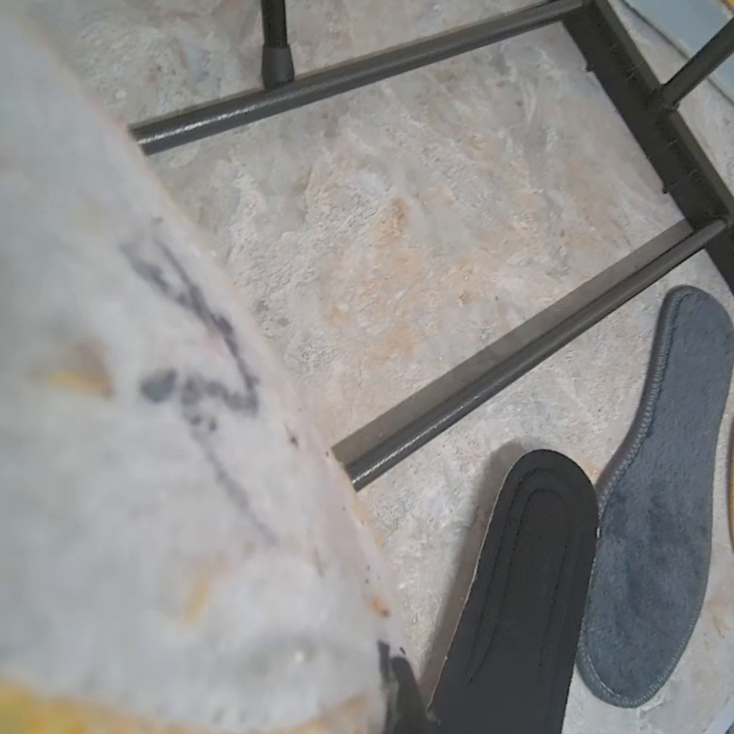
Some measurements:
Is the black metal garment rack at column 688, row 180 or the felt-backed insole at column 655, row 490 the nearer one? The felt-backed insole
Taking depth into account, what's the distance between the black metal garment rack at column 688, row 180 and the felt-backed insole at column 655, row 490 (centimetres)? 22.5 centimetres
